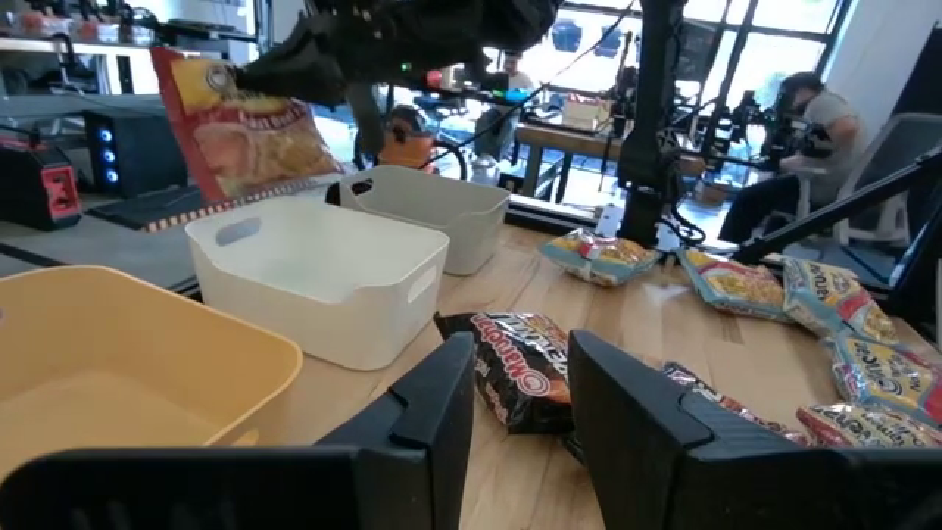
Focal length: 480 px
(1) In the gripper frame, how far must I translate up or down so I'm aligned with the packet seen at (521,359)?
A) up 5 inches
B) down 5 inches
Solution: B) down 5 inches
(2) The packet seen at (521,359), left of the hand or right of it?
A) left
B) right
Solution: B) right
(3) What is the separation between the fingertips and the white bin seen at (318,270)?
A) 26 inches
B) 12 inches
C) 17 inches
Solution: C) 17 inches
